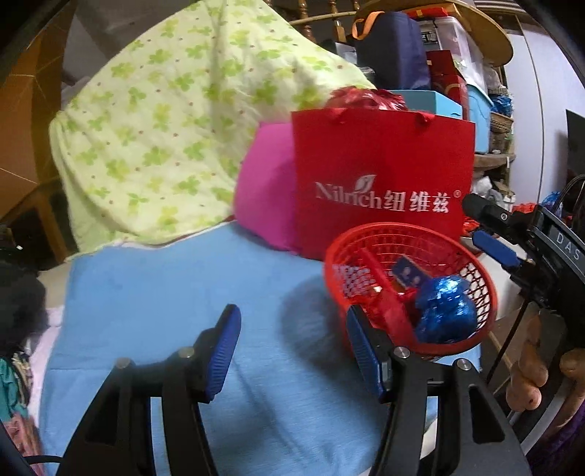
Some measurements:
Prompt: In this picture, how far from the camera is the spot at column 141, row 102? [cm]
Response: 70.7 centimetres

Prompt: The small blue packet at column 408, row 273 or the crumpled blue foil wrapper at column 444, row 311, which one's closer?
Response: The crumpled blue foil wrapper

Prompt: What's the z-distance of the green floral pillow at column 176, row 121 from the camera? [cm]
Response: 83.0 centimetres

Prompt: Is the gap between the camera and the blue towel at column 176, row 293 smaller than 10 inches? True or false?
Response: False

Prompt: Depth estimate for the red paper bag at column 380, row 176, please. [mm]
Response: 338 millimetres

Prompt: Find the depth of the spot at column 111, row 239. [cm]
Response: 79.7 centimetres

